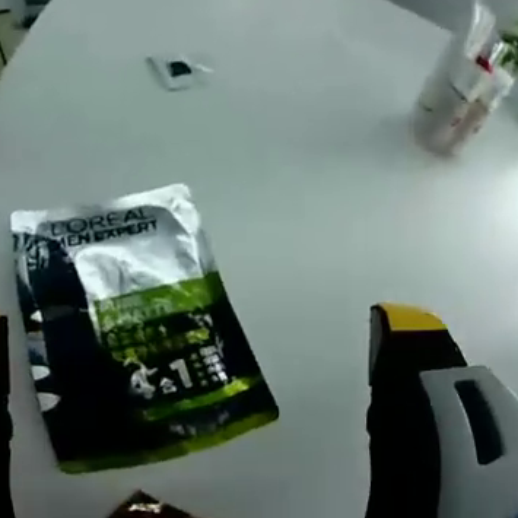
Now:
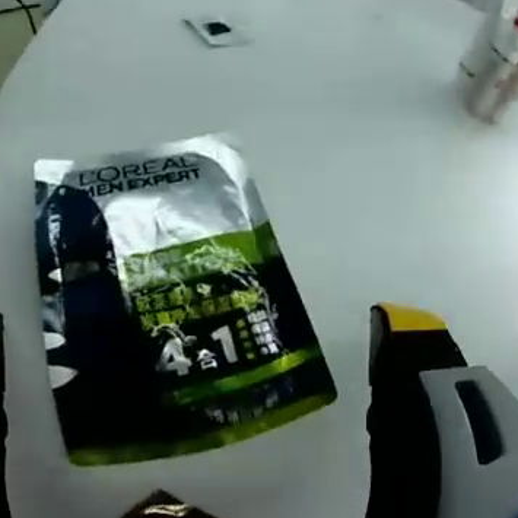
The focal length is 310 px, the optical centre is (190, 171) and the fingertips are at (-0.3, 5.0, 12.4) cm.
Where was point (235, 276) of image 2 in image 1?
[190, 317]
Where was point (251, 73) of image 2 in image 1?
[208, 118]
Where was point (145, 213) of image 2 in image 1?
[110, 262]
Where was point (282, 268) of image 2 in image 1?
[228, 310]
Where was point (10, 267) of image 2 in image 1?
out of view
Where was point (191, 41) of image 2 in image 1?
[152, 83]
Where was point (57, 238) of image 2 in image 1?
[35, 284]
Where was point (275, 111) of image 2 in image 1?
[228, 159]
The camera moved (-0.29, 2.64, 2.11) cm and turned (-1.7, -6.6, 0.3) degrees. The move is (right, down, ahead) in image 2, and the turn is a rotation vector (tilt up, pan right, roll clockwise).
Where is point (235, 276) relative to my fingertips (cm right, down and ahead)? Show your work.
Same point in image 1: (190, 317)
Lens distortion: too large to triangulate
Depth by eye ≈ 13.5 cm
Right of the camera ≈ 2.1 cm
Down from the camera ≈ 4.8 cm
From the fingertips = (right, down, depth) − fingertips = (2.1, 4.8, 13.5) − (-0.3, 5.0, 12.4) = (2.4, -0.2, 1.1) cm
Between the fingers? maybe
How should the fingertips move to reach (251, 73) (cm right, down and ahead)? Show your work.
Same point in image 1: (208, 118)
Lens distortion: too large to triangulate
Depth by eye ≈ 23.6 cm
Right of the camera ≈ 4.9 cm
Down from the camera ≈ -7.9 cm
From the fingertips = (right, down, depth) − fingertips = (4.9, -7.9, 23.6) − (-0.3, 5.0, 12.4) = (5.2, -12.9, 11.2) cm
Between the fingers? no
